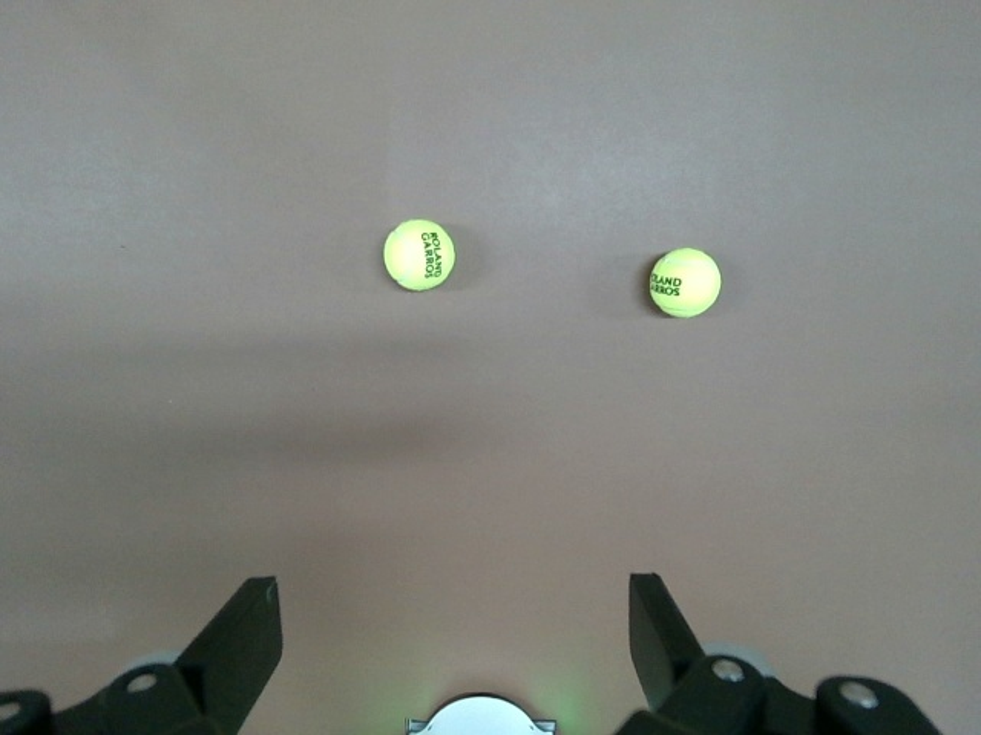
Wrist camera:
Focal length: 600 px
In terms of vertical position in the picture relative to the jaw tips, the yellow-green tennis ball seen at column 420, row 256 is further up.
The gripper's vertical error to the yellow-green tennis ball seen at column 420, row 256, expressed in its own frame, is 120mm up.
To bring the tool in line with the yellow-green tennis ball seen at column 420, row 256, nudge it left.
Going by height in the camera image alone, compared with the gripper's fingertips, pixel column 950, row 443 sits higher.
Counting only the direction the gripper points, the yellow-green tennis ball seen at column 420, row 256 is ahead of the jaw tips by 419mm.
